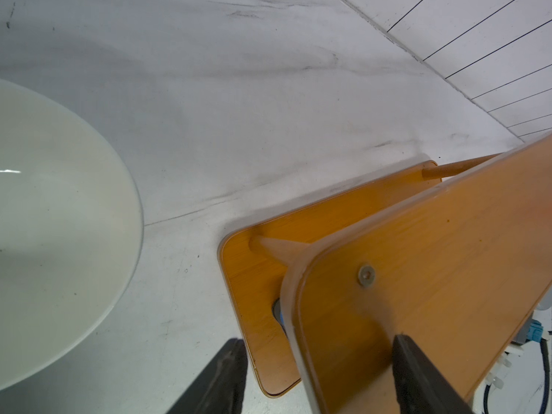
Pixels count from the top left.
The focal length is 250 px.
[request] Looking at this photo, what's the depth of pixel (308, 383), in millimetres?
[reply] roughly 78 millimetres
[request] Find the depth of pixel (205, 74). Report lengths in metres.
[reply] roughly 0.213 metres
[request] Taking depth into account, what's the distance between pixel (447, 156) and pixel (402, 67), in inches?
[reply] roughly 5.3 inches
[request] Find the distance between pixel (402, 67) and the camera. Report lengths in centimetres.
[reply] roughly 30.8 centimetres
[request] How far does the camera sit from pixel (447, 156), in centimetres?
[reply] roughly 33.2 centimetres
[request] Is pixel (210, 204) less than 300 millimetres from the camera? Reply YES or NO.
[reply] YES
